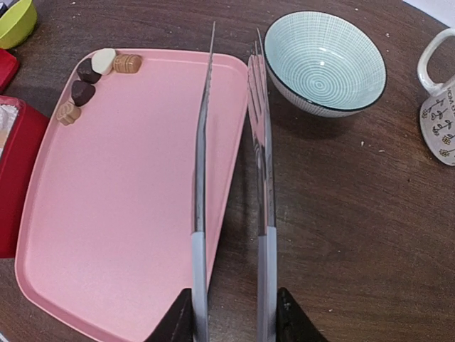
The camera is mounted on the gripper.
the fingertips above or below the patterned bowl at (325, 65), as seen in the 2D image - Below.
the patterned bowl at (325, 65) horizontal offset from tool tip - Right: 94mm.
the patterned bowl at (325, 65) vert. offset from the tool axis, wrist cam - Up: 96mm.
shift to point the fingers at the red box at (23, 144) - Left: 226mm and up: 35mm.
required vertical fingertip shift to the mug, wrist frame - Up: 65mm.
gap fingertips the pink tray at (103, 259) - 162mm.
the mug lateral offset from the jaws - Right: 209mm.
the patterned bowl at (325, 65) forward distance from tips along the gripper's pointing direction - 179mm.
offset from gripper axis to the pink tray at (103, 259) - Left: 122mm and down: 69mm.
